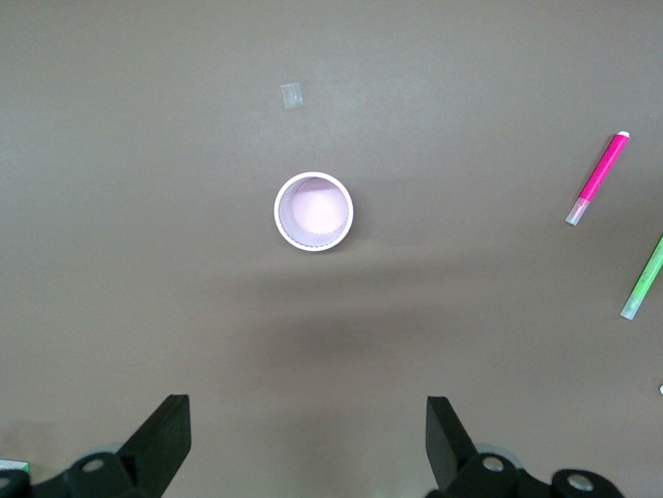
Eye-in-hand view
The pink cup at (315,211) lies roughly 40.3 centimetres from the fingertips.
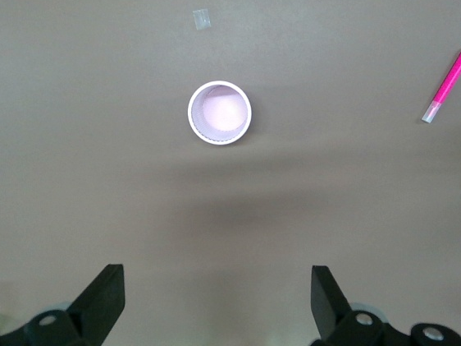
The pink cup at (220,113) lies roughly 40.0 centimetres from the fingertips.
